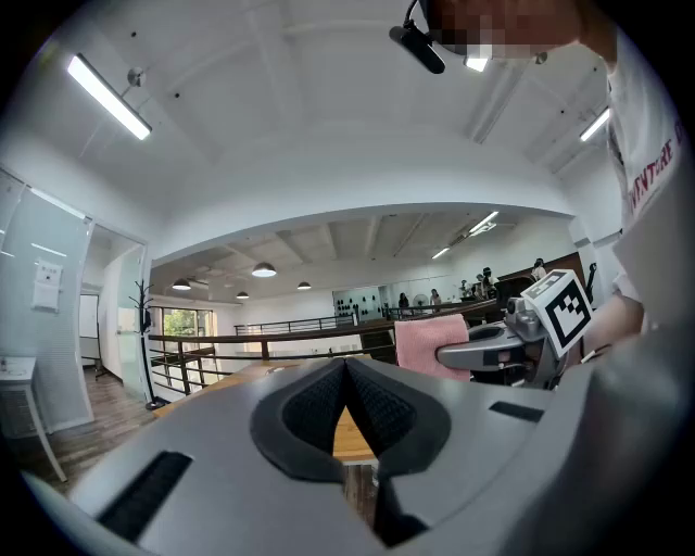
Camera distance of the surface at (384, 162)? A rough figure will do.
1.6 metres
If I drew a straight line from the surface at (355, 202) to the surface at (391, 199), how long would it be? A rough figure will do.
0.4 metres
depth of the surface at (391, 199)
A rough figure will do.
1.5 metres
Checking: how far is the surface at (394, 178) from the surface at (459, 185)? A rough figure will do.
0.8 metres
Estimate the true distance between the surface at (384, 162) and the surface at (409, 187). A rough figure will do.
0.4 metres
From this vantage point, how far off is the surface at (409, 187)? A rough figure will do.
1.5 metres
